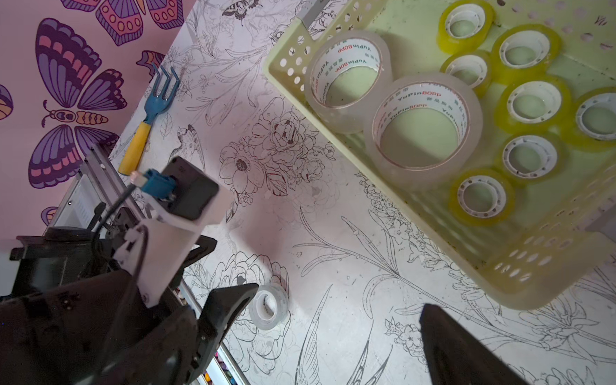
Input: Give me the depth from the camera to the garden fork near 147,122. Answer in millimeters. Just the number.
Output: 456
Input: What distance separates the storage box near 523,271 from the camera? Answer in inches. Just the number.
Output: 6.2
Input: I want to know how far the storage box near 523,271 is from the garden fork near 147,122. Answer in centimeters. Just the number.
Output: 57.2
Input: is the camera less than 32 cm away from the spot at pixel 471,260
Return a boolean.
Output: true
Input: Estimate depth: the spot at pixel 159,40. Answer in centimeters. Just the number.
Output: 52.7
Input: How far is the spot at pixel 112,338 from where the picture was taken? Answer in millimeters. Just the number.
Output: 127
